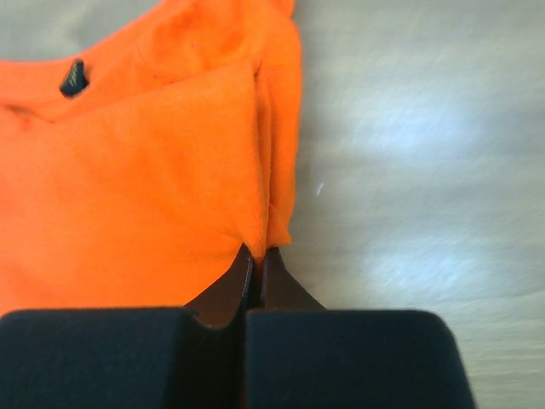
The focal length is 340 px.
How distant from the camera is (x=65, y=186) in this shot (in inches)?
6.66

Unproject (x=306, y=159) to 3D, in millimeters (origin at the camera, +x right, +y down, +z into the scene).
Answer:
(17, -25, 177)

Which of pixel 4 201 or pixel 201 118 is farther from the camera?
pixel 4 201

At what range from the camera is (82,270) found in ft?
0.588

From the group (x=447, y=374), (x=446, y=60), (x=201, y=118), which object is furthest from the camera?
(x=446, y=60)

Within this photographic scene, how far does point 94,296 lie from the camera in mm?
182

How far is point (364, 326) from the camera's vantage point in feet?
0.108

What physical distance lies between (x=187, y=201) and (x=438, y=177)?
0.126 m

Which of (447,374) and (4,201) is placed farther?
(4,201)

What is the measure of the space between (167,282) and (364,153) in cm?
12.1

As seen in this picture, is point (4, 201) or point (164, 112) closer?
point (164, 112)

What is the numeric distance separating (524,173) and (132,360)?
196 millimetres

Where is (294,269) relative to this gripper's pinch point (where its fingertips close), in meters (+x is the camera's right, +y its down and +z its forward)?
(0.017, 0.016, 0.037)

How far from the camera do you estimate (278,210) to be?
0.146 meters

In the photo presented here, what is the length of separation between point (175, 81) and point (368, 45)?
0.314ft

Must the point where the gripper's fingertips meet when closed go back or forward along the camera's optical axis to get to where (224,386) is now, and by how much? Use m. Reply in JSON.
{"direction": "back", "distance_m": 0.090}

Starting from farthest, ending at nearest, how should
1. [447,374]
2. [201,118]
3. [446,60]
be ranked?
[446,60] → [201,118] → [447,374]

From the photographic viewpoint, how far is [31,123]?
175mm

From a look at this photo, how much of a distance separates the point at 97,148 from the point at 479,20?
0.629 ft

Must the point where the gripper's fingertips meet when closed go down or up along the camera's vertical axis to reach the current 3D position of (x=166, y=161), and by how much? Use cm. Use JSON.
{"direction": "up", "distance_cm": 4.0}

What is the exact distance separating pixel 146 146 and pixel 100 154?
0.084 ft

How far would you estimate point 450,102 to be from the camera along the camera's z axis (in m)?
0.165

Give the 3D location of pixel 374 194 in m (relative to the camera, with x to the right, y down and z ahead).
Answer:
(0.052, -0.006, 0.176)

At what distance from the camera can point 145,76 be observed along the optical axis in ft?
0.522

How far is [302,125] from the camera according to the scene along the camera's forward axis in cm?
17.4

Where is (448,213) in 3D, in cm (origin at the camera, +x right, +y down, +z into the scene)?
(9.0, 0.4, 17.3)

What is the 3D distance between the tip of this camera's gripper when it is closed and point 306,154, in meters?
0.059
